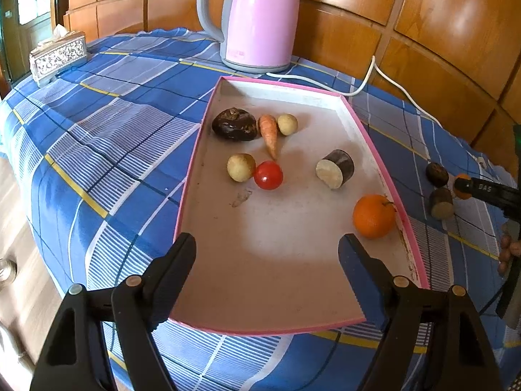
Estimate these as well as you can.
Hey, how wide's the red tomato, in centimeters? 2.5 centimeters.
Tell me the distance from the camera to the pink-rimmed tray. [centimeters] 15.2 centimeters.
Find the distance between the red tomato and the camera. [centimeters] 18.9 centimeters.
